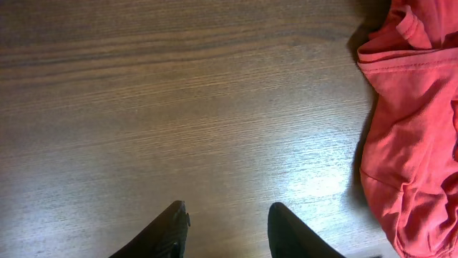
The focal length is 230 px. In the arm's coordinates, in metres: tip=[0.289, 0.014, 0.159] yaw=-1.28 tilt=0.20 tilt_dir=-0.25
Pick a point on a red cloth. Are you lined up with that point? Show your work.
Red cloth: at (409, 53)
Spot straight below the gripper: (211, 121)
Error right in the picture ≈ 0.182 m
Error up in the picture ≈ 0.072 m
Picture right, in the arm's axes = (cos(yaw), sin(yaw)) = (cos(-1.28), sin(-1.28)) = (0.287, -0.958)
Picture up, in the arm's axes = (-sin(yaw), cos(yaw)) = (0.958, 0.287)
Move = error right × picture right + error up × picture up = 0.182 × (0.287, -0.958) + 0.072 × (0.958, 0.287) = (0.121, -0.154) m
Goal = tip + move = (0.289, 0.014) + (0.121, -0.154) = (0.410, -0.140) m
Length of the move = √(0.121² + (-0.154)²) = 0.196 m
Lined up (within 0.02 m)? 0.196 ≥ 0.02, so no
